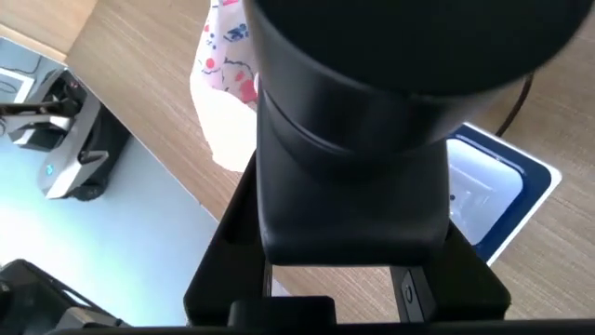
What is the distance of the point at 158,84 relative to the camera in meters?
0.477

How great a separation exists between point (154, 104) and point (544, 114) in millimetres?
492

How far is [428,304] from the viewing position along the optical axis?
0.240 feet

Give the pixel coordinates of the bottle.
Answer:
(353, 140)

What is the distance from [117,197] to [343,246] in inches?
68.34

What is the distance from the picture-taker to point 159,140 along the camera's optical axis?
0.454 metres

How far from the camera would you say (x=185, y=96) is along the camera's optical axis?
0.449m

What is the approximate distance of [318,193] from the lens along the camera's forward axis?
0.068 meters

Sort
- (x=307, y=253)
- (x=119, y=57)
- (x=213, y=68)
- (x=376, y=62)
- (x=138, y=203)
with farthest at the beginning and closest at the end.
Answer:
(x=138, y=203) → (x=119, y=57) → (x=213, y=68) → (x=307, y=253) → (x=376, y=62)

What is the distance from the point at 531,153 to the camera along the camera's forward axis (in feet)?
0.898

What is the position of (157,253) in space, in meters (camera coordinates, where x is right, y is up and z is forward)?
(-0.636, -0.407, 1.369)

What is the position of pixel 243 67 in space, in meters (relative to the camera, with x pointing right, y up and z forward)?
(-0.071, 0.127, 0.399)

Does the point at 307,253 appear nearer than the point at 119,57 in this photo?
Yes

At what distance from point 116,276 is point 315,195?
5.611 feet

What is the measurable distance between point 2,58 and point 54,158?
1351 mm

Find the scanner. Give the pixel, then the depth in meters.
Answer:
(493, 195), 0.234 meters

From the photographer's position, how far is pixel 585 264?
0.801 feet

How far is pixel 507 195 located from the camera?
0.231 meters

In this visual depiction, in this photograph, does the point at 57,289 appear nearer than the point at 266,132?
No
